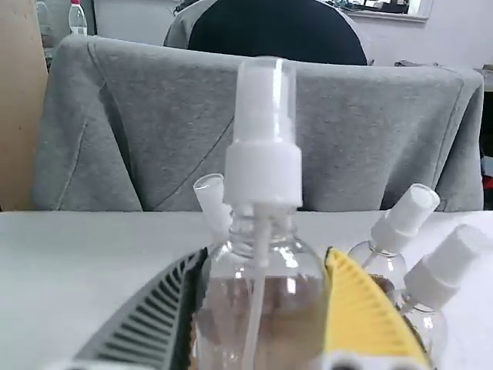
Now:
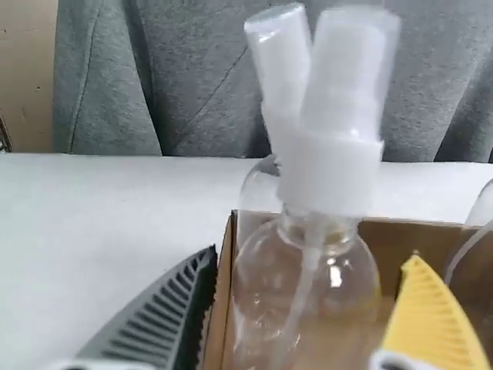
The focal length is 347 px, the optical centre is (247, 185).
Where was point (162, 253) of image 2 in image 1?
hidden
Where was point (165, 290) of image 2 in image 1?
on the gripper
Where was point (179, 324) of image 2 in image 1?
on the gripper
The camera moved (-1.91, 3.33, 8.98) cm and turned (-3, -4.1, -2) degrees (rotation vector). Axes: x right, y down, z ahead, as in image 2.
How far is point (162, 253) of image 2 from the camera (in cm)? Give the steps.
In image 1: hidden, so can't triangulate
Depth by eye: about 23.9 cm
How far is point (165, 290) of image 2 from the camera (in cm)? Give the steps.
In image 1: it moves with the camera, so can't triangulate
Depth by eye: about 9.8 cm
